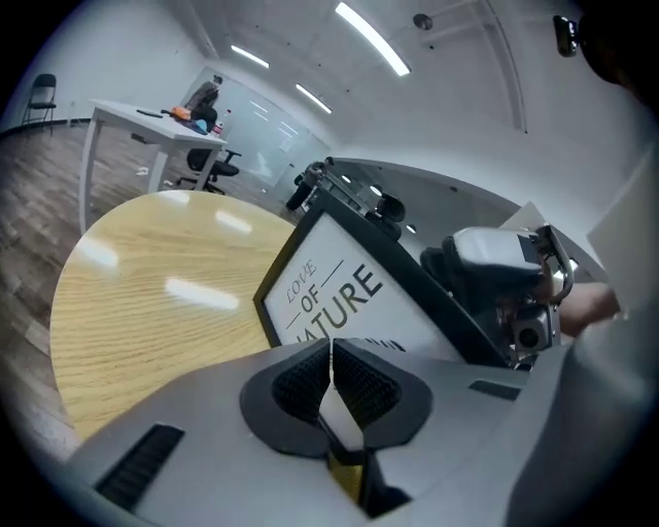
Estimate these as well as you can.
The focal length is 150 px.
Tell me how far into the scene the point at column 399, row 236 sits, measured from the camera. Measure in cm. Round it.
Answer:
104
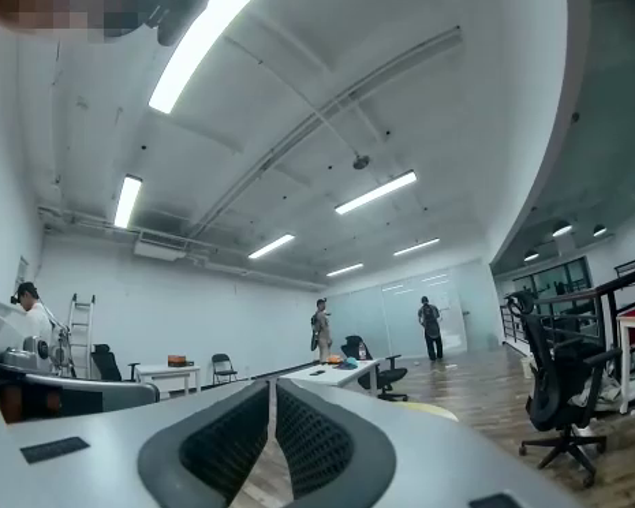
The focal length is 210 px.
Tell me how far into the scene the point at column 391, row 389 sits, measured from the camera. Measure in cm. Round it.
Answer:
243
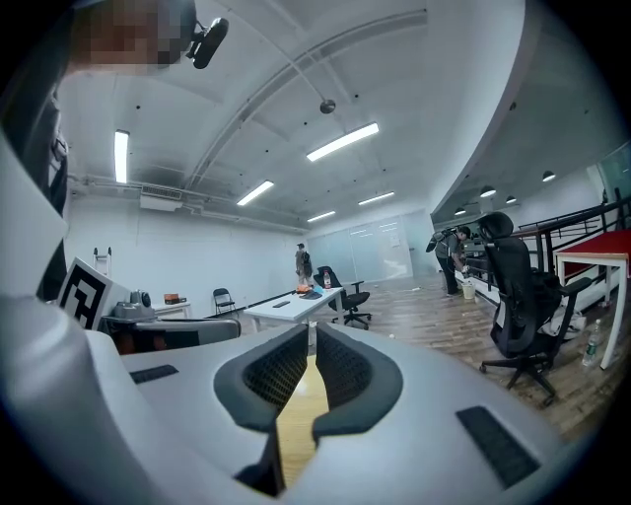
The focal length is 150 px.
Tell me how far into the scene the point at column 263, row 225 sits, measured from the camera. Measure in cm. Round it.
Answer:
560
